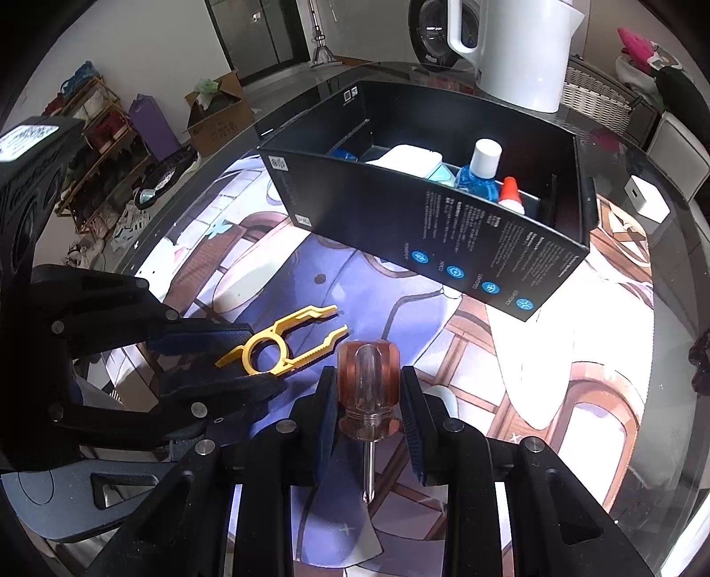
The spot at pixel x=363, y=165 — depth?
approximately 10.7 centimeters

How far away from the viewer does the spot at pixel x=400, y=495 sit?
approximately 11.4 centimeters

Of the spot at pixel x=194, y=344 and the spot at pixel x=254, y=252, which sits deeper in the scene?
the spot at pixel x=254, y=252

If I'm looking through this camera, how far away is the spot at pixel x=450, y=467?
approximately 6.5 centimeters

